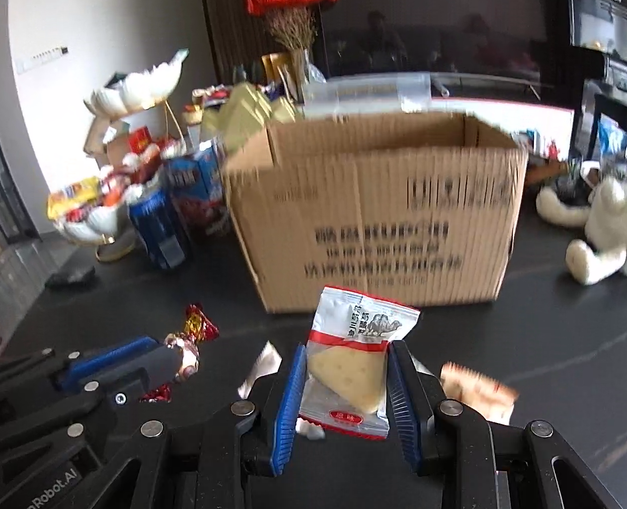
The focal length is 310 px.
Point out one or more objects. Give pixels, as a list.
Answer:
- clear cheese snack packet (351, 362)
- white packet (261, 367)

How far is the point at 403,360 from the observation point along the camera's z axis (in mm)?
99

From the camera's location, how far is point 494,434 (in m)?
0.061

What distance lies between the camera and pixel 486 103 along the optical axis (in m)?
1.086

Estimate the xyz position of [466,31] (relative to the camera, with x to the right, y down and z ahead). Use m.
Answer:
(0.723, -1.136, 1.118)

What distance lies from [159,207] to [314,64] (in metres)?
1.396

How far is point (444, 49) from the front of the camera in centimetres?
121.4

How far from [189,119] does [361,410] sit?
166.9 centimetres

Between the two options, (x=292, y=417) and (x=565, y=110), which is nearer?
(x=292, y=417)

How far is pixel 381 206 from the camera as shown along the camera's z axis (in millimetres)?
218

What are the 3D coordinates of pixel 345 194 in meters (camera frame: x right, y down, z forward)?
(0.022, -0.042, 0.215)

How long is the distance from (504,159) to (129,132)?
255.8 centimetres

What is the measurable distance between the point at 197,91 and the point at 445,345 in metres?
1.719

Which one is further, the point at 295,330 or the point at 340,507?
the point at 295,330

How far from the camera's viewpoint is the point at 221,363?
27.4 cm

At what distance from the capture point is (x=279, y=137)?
1.109 ft

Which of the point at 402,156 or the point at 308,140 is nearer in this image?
the point at 402,156

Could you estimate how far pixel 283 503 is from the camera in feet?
0.544
